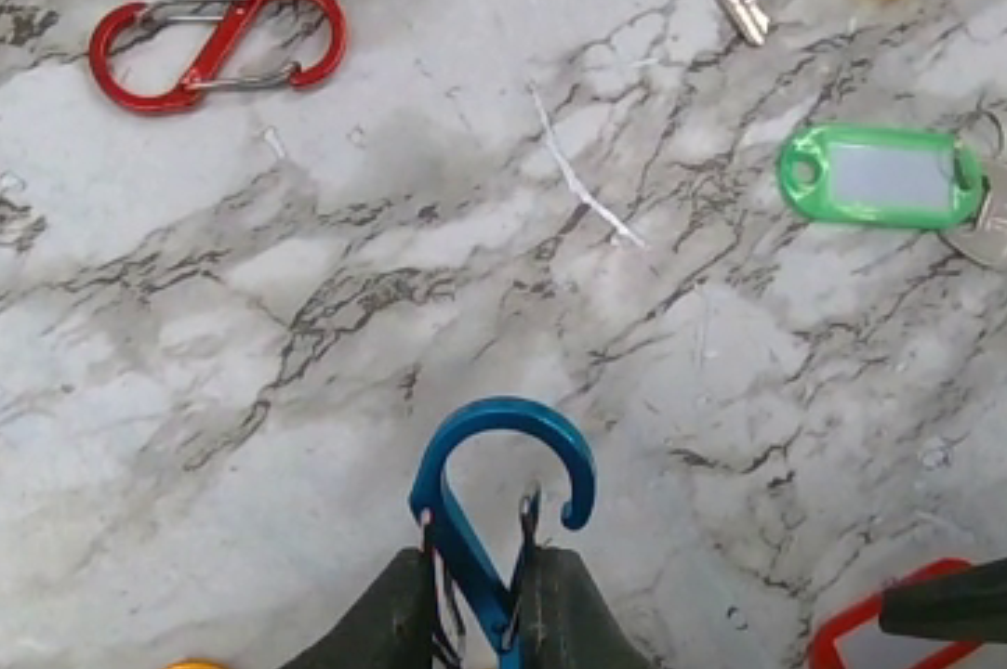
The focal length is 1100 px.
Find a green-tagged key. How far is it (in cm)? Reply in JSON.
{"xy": [843, 174], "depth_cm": 24.9}
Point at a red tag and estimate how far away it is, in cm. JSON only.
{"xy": [863, 667], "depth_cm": 24.3}
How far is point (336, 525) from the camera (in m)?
0.225
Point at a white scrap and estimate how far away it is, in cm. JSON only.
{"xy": [553, 143], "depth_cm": 23.8}
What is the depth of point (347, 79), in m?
0.230
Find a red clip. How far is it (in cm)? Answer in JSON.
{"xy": [230, 12], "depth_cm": 21.9}
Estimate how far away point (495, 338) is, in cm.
23.3
